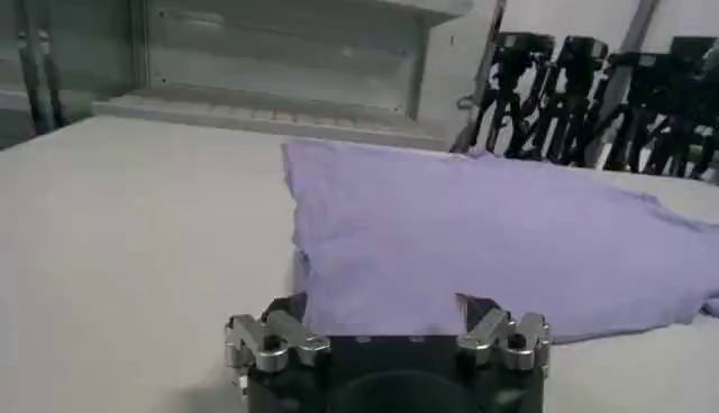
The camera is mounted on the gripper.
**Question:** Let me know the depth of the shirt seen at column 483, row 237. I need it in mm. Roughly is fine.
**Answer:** 365 mm

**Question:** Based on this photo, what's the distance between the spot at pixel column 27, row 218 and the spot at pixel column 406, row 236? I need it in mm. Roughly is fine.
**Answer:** 302 mm

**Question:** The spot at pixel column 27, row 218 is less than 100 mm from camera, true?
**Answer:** Nope

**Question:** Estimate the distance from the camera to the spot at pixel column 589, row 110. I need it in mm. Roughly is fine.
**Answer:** 1478 mm

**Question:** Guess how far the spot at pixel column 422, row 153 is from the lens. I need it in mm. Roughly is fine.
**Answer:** 628 mm

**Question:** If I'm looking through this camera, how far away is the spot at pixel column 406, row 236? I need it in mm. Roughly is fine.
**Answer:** 342 mm

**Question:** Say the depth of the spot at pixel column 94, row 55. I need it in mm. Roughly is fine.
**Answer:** 913 mm

